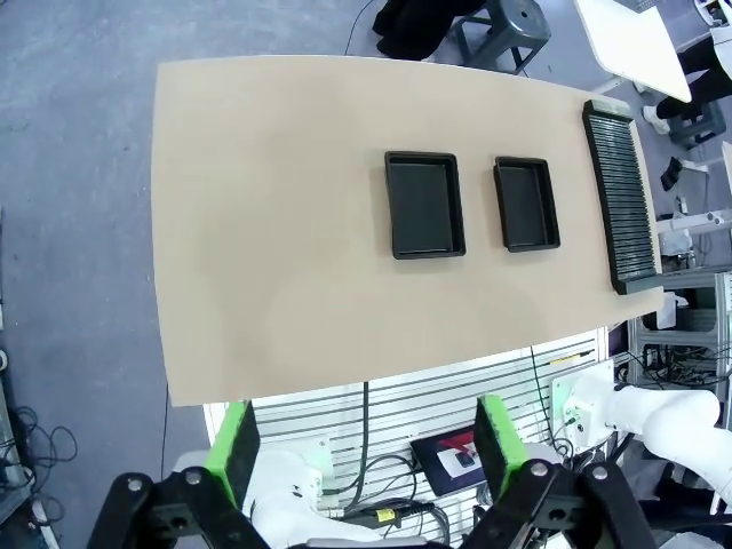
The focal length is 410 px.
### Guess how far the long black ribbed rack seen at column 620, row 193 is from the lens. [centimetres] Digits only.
86.9

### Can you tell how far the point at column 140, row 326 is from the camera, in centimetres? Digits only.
135.5

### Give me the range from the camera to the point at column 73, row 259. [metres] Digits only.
1.283

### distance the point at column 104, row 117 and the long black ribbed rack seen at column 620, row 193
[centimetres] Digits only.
178.0

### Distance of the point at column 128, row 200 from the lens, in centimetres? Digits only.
135.2

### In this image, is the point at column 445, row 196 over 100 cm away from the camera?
no

